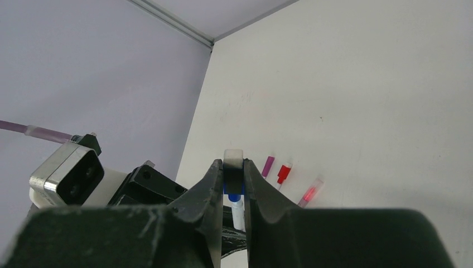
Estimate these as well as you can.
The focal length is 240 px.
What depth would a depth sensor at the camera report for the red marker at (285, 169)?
Approximately 43.7 cm.
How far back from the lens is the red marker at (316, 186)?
Approximately 39.1 cm.
